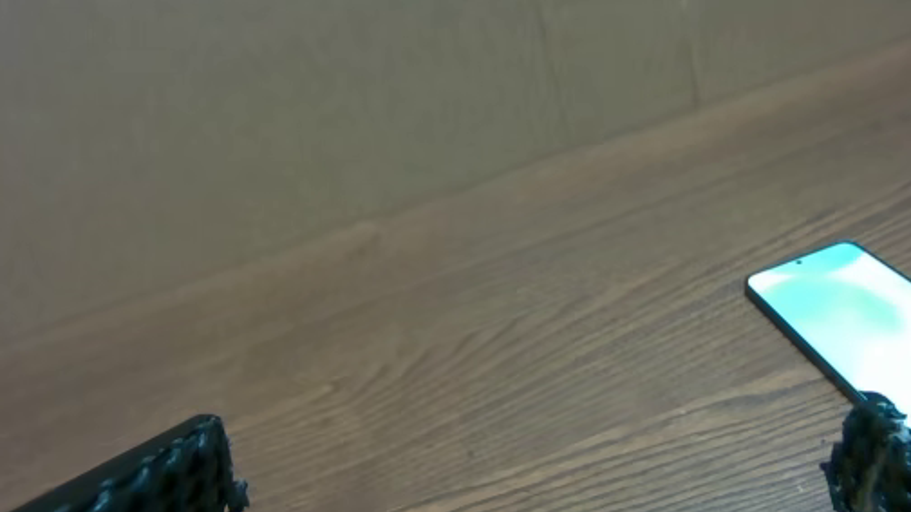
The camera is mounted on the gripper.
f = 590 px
The sideways correction needed to align the end effector with the phone at x=897, y=346 is 7.4 inches to the right.
Along the gripper's pointing direction, the phone at x=897, y=346 lies ahead of the fingertips by 6.5 inches.
